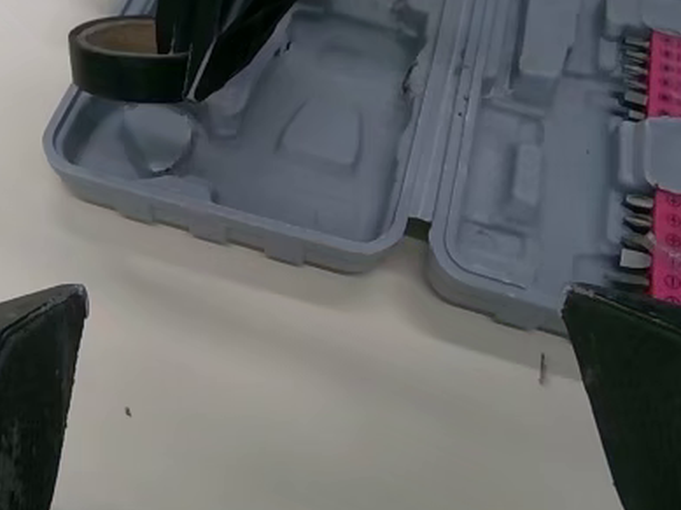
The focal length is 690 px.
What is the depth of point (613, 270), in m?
0.225
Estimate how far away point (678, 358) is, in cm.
7.5
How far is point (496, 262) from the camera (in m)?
0.218
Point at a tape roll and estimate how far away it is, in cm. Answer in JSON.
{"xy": [118, 63], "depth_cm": 17.5}
